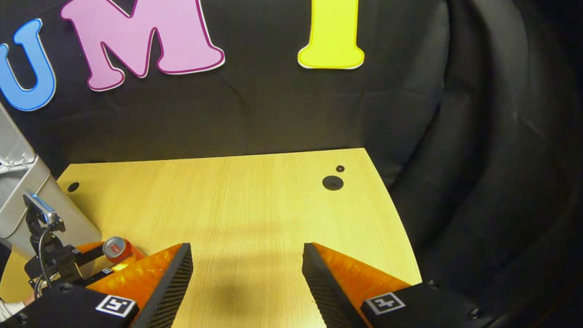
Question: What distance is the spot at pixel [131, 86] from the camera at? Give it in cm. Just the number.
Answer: 42.3

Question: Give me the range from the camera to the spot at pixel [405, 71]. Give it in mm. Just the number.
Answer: 494

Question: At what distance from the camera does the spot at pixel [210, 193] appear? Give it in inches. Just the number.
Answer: 22.5

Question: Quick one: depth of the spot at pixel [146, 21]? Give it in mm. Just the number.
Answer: 309

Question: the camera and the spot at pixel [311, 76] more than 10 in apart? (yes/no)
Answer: yes

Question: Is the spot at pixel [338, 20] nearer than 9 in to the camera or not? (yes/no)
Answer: no

